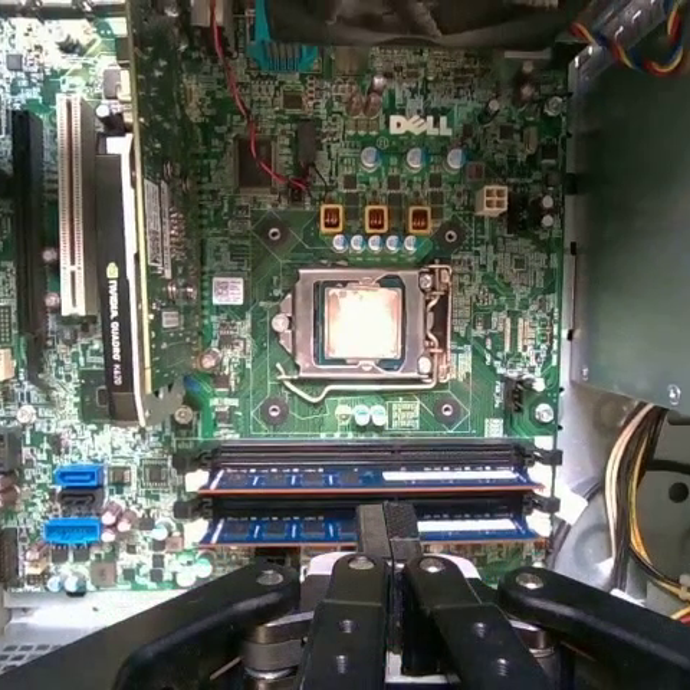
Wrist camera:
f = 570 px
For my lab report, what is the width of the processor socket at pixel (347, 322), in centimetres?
About 4.6 cm, judging by the image.
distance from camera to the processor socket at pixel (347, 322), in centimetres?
The processor socket at pixel (347, 322) sits about 23.9 cm away.
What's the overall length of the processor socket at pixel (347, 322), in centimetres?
7.5 cm, roughly.
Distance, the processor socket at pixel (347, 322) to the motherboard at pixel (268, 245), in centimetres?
About 4.7 cm, straight-line.
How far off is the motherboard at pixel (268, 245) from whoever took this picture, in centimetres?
Depth: 24.1 cm.
